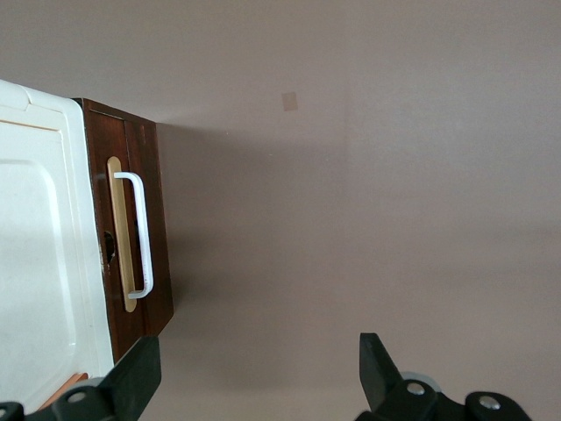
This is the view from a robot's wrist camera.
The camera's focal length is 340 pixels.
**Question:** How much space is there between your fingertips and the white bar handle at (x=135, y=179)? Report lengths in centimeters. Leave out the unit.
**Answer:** 33.7

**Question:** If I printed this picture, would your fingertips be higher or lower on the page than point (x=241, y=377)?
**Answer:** higher

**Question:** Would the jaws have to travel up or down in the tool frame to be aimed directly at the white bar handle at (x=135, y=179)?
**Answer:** up

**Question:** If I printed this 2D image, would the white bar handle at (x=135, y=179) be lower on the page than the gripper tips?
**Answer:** no

